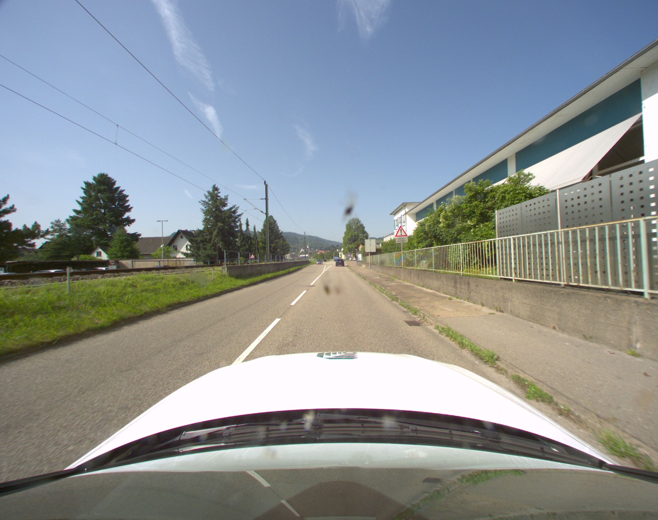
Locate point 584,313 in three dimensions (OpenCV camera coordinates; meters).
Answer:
(4.16, 0.90, 4.08)

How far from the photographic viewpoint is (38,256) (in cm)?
5051

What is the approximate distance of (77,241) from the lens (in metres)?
58.0

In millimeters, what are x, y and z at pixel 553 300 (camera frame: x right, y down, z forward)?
(4172, 790, 4674)

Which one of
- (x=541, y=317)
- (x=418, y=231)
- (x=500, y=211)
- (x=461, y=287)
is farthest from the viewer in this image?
(x=418, y=231)

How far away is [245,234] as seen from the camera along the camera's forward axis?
79.4 meters

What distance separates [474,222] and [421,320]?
20.4 feet

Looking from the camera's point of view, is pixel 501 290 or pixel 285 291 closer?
pixel 501 290

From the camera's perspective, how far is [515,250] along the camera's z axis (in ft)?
20.1

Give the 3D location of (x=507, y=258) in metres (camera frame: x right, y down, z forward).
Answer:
(4.40, -0.01, 6.24)

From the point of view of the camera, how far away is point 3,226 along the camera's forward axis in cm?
1773

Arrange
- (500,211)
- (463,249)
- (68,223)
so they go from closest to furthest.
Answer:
(500,211) < (463,249) < (68,223)

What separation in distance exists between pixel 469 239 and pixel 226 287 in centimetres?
1125

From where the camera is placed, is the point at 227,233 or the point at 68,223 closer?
the point at 227,233

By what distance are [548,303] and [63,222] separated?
80850 millimetres

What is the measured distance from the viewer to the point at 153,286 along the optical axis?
353 inches

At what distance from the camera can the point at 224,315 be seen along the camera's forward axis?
7073 millimetres

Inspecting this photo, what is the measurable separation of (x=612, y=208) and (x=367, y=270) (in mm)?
25775

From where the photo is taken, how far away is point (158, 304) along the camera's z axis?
24.8ft

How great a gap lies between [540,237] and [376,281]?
35.9ft

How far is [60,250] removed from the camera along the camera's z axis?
174ft

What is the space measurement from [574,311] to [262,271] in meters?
21.8
